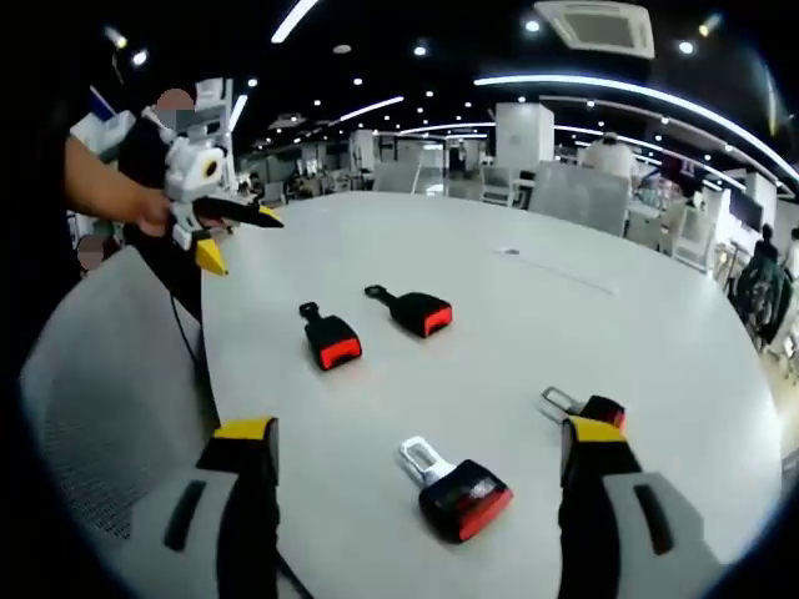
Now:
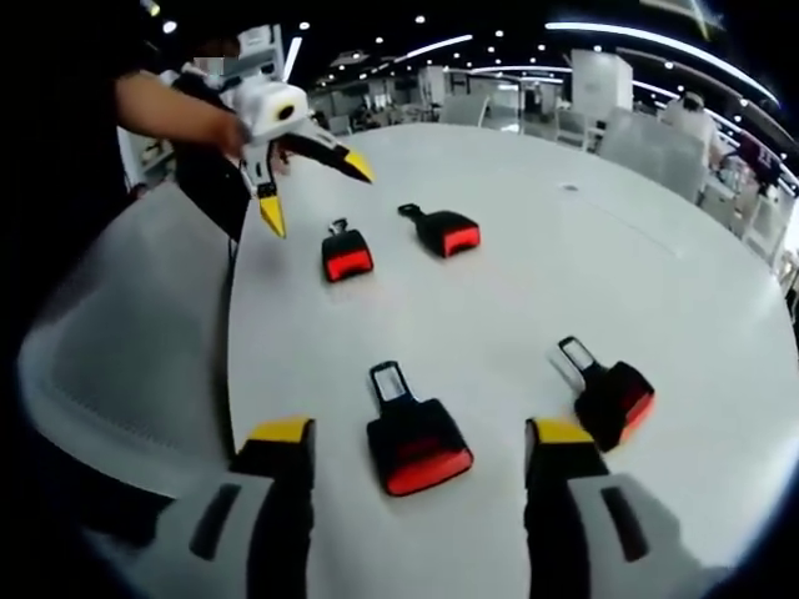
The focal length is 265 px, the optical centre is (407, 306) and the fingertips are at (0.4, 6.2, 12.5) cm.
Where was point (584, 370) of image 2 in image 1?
[567, 409]
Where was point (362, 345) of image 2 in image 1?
[376, 427]
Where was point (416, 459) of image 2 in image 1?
[470, 508]
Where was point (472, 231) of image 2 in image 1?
[446, 311]
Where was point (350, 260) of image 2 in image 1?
[340, 348]
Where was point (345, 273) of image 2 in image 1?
[337, 361]
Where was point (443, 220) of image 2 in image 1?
[417, 303]
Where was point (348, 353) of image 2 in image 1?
[366, 438]
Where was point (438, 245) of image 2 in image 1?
[417, 327]
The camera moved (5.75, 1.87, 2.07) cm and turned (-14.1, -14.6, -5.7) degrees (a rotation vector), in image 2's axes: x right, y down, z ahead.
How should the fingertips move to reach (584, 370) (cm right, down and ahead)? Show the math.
In image 1: (567, 409)
Lens distortion: too large to triangulate
Depth by eye ≈ 14.6 cm
Right of the camera ≈ 12.0 cm
Down from the camera ≈ 4.3 cm
Offset = (right, down, depth) - fingertips = (12.0, 4.3, 14.6) - (0.4, 6.2, 12.5) = (11.6, -1.9, 2.1) cm
Is that point where the fingertips would close? no
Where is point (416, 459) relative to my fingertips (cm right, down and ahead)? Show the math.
In image 1: (470, 508)
Lens distortion: too large to triangulate
Depth by eye ≈ 11.6 cm
Right of the camera ≈ 0.4 cm
Down from the camera ≈ 7.7 cm
Offset = (right, down, depth) - fingertips = (0.4, 7.7, 11.6) - (0.4, 6.2, 12.5) = (0.0, 1.5, -0.9) cm
Is that point where the fingertips would close? maybe
